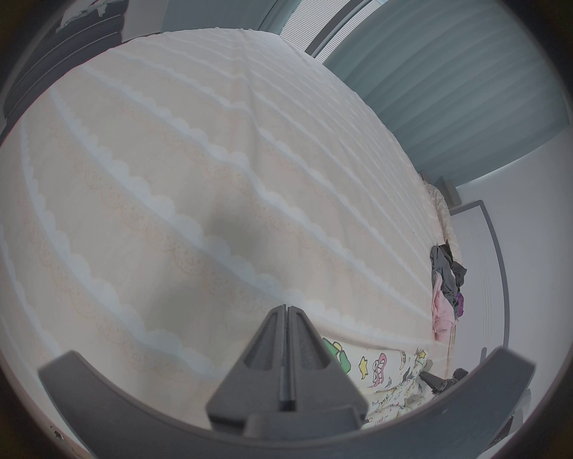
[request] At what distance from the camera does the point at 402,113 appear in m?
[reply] 0.852 m
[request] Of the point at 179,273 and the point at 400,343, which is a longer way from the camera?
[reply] the point at 400,343
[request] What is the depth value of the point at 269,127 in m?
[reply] 0.193 m
